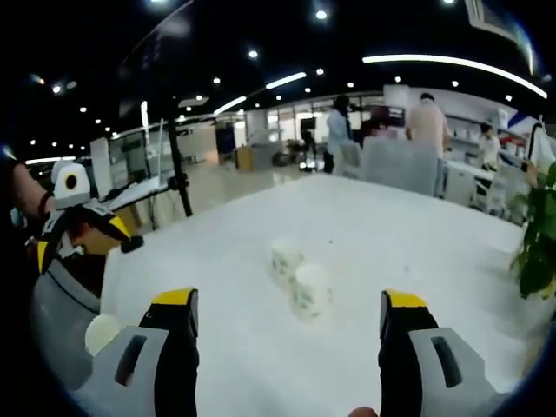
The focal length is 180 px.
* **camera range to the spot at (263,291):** 12.3 inches
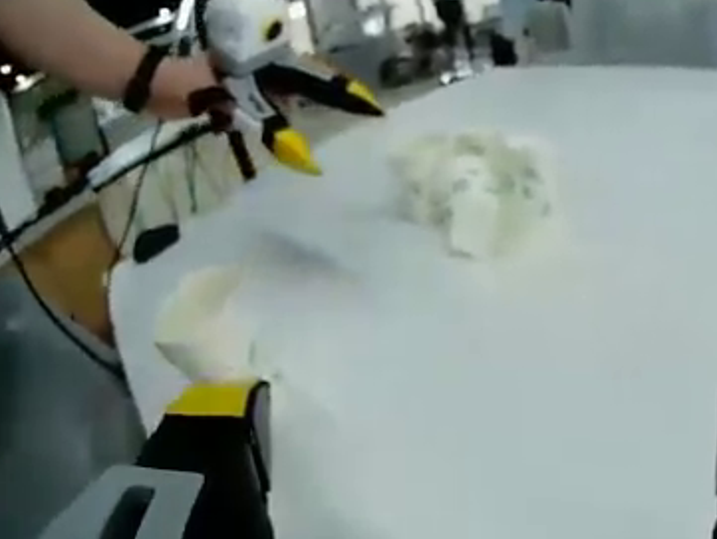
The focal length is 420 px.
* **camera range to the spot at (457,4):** 161.5 inches
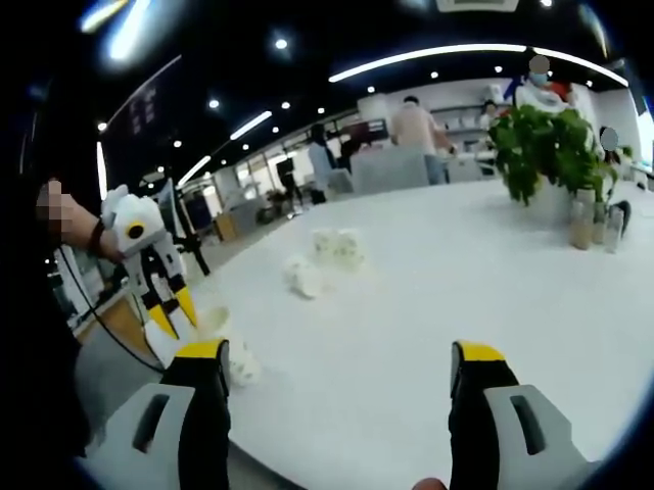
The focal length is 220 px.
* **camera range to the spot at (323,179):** 111.4 inches
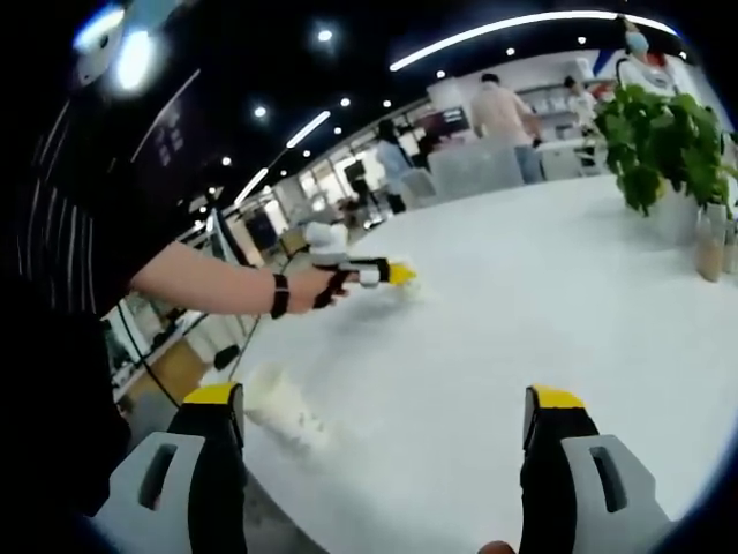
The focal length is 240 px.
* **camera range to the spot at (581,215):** 17.7 inches
